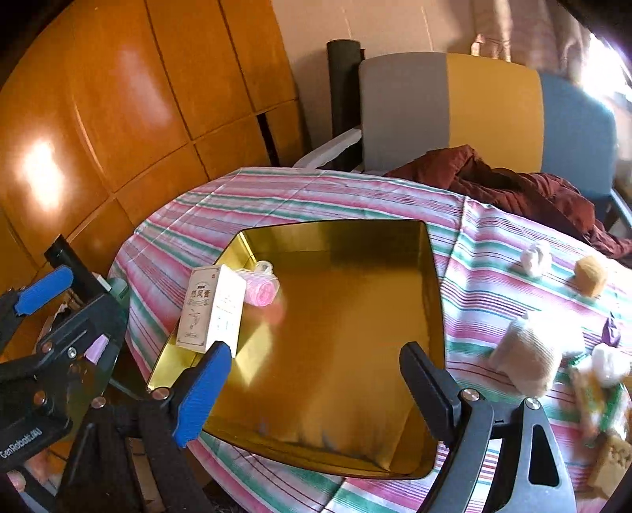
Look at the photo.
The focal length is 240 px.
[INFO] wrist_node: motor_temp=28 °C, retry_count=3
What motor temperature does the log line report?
28 °C
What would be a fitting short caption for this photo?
Robot gripper over a striped tablecloth
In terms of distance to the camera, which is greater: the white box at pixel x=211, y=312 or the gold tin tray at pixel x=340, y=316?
gold tin tray
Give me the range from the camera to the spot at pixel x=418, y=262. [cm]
29.9
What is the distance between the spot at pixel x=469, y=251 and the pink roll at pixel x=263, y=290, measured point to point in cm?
29.3
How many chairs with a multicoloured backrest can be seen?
There is one chair with a multicoloured backrest.
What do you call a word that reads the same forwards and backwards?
It is called a palindrome.
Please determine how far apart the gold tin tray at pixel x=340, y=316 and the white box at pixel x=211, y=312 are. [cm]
14.1
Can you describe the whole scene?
A shiny gold tray holding a white box and a small pink item sits on a table with a striped cloth. Various small objects lie to the right, and a chair with grey, yellow and blue panels stands behind with a dark reddish-brown cloth nearby. Black gripper parts with blue accents reach in from the bottom and left, and a curved wooden panel fills the upper left.
